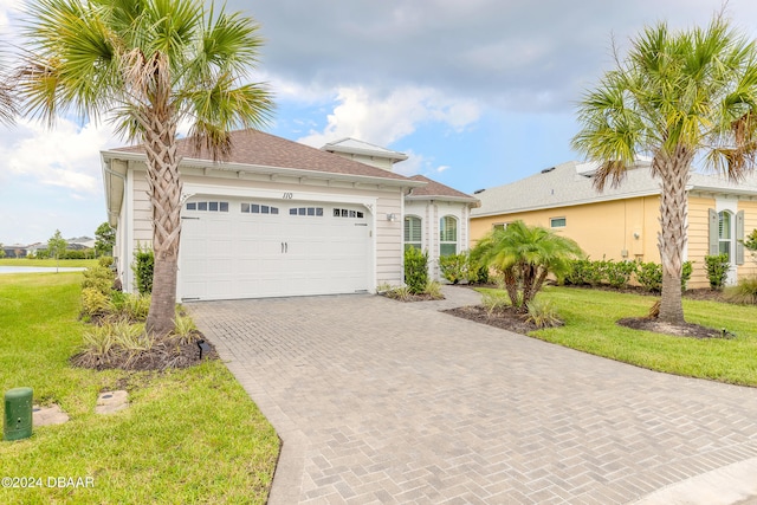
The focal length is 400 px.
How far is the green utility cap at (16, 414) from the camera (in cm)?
297.4
